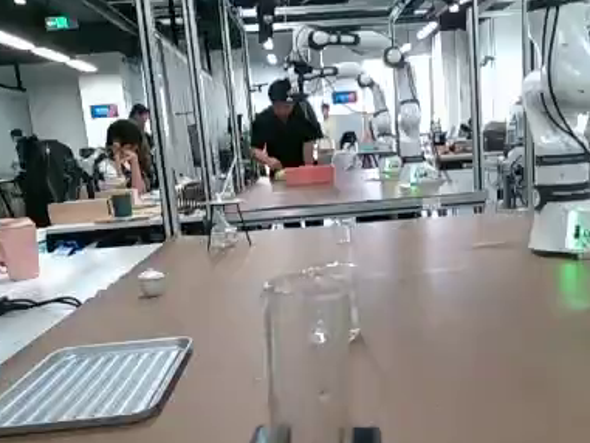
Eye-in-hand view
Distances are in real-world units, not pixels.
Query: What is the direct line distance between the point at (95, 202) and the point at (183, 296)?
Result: approx. 177.5 cm
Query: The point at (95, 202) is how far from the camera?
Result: approx. 279.2 cm
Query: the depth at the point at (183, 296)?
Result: approx. 116.7 cm
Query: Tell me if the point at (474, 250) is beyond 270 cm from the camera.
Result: no
